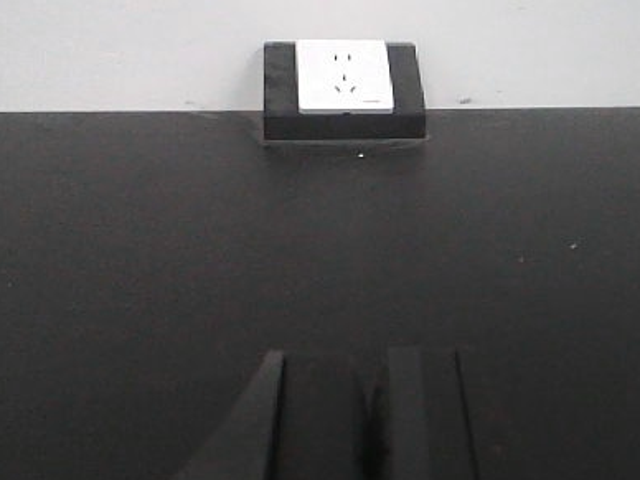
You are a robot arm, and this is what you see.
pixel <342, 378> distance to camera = 11.2 cm
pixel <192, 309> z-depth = 47.8 cm
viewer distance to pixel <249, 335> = 45.5 cm
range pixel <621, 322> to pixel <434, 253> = 12.9 cm
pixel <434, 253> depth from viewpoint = 54.1 cm
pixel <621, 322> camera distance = 46.6 cm
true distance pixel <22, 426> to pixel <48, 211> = 24.0 cm
